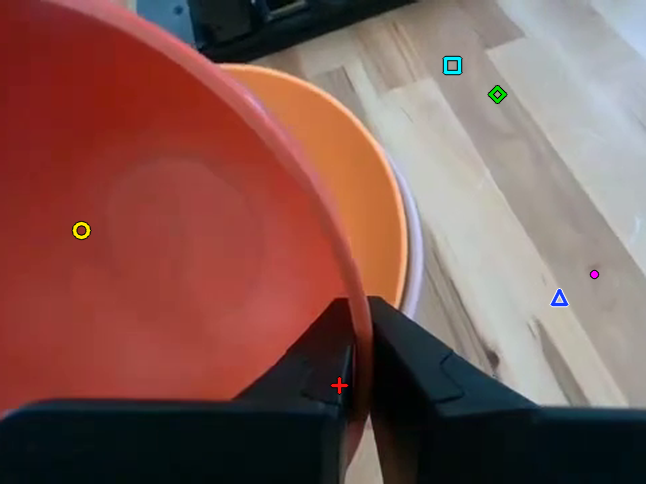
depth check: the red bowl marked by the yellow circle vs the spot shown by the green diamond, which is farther That's the spot shown by the green diamond.
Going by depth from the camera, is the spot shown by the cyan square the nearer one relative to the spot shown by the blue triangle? no
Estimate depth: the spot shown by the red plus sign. Roughly 6.3 centimetres.
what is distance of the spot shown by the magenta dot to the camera Roughly 25.8 centimetres.
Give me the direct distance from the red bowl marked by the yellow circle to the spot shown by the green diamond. My estimate is 30.7 centimetres.
